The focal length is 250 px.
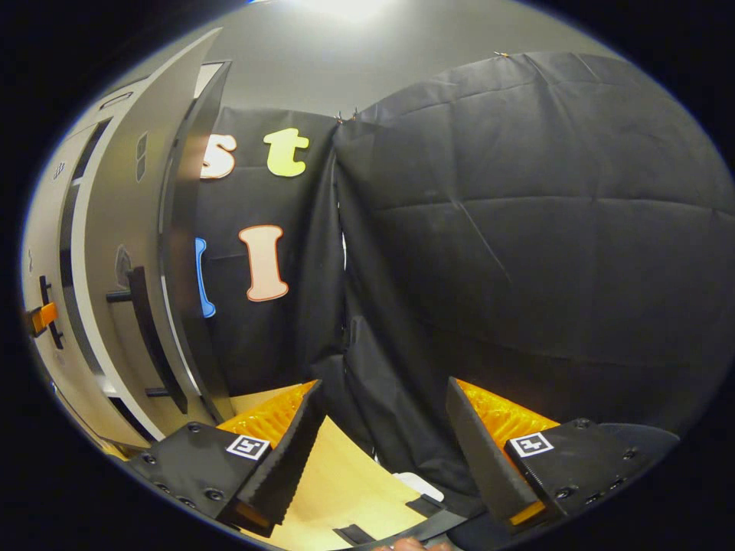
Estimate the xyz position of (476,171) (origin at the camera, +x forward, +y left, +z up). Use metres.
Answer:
(0.490, -0.253, 0.284)

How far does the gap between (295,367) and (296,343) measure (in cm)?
12.9

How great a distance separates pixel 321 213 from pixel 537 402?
3.509 feet

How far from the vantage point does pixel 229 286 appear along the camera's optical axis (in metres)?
0.775

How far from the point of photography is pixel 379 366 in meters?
1.009

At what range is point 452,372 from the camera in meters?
0.670

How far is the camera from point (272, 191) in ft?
2.791

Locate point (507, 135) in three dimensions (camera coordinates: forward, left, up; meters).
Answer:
(0.405, -0.310, 0.371)

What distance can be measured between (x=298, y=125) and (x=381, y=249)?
0.756 m

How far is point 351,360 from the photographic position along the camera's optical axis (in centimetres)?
103.7

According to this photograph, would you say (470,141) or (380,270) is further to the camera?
(380,270)

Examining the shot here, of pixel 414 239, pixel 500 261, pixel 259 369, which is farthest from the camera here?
pixel 259 369

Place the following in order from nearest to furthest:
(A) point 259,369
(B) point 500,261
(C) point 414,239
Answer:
(B) point 500,261 < (C) point 414,239 < (A) point 259,369

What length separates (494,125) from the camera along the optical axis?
42.4 cm

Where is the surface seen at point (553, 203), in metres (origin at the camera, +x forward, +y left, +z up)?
(0.360, -0.361, 0.166)

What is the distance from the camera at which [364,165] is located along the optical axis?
32.70 inches

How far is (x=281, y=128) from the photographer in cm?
82.6

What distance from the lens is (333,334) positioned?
103.0 cm

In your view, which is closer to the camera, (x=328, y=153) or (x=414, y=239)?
(x=414, y=239)

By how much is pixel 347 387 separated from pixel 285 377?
29.4 cm

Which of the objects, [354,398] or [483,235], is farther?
[354,398]

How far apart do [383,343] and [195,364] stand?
0.787m

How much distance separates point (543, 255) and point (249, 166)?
0.993 meters
